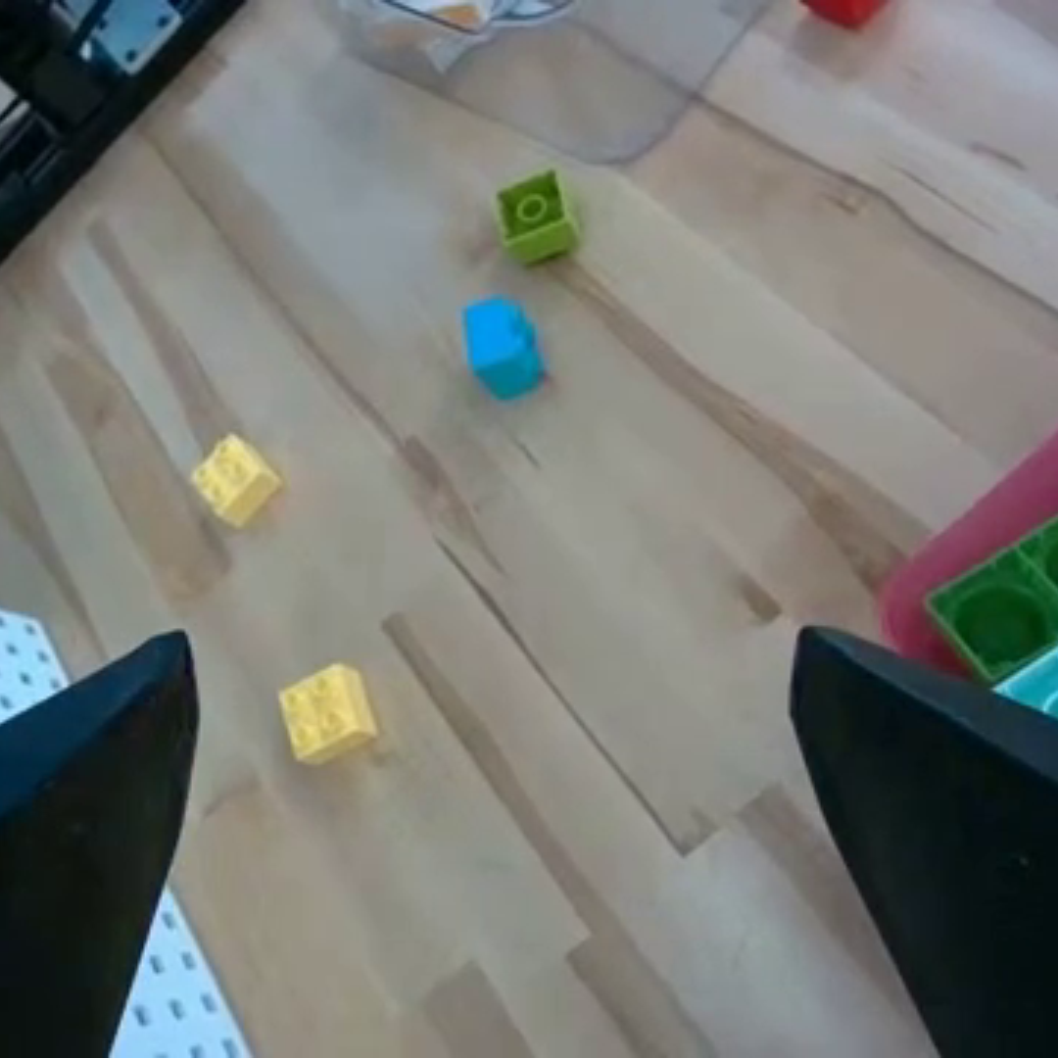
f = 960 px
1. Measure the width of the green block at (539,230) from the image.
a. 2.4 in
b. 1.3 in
b.
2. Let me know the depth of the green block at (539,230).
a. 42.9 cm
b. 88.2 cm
a.
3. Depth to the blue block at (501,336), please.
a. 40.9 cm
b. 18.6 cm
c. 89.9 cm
a.
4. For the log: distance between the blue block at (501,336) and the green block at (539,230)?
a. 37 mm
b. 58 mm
b.
